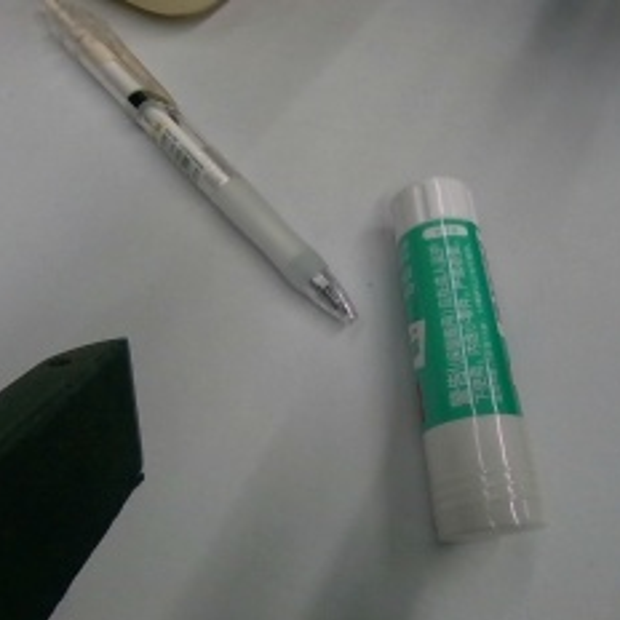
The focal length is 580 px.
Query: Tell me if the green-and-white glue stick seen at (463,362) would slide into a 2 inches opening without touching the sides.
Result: yes
